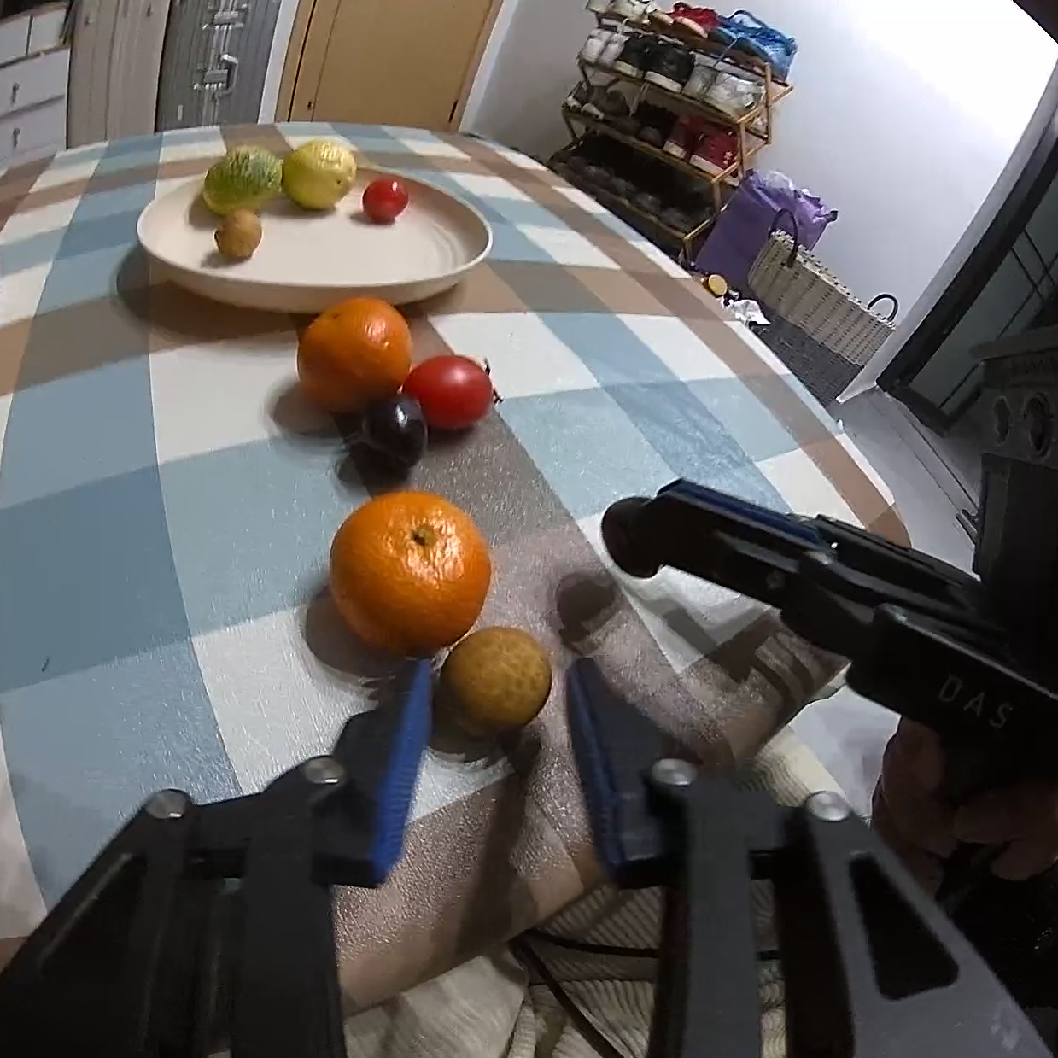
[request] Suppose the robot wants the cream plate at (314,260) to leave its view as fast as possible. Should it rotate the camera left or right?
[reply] right
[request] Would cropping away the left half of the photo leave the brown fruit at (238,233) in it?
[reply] no
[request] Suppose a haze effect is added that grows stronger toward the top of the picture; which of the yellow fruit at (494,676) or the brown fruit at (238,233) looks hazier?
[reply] the brown fruit
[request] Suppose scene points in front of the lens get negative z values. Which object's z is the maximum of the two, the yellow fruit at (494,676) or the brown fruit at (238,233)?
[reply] the yellow fruit
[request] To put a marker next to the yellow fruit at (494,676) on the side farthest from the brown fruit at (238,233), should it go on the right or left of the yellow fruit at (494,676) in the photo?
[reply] right
